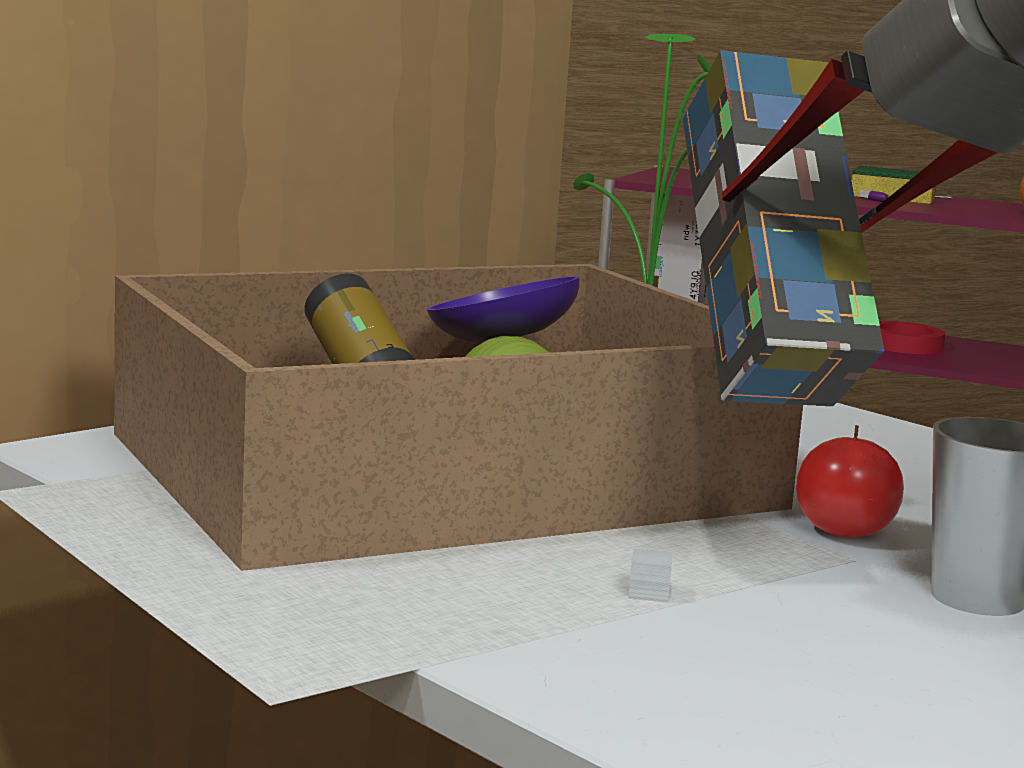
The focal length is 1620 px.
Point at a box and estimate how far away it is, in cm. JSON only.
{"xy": [778, 239], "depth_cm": 90.0}
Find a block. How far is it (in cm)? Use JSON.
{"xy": [650, 575], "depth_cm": 94.3}
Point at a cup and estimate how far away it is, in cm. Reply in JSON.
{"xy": [978, 515], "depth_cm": 94.1}
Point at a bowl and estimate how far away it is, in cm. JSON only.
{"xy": [507, 310], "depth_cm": 117.3}
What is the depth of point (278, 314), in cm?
123.6
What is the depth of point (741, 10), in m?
3.988
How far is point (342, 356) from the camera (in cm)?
111.6
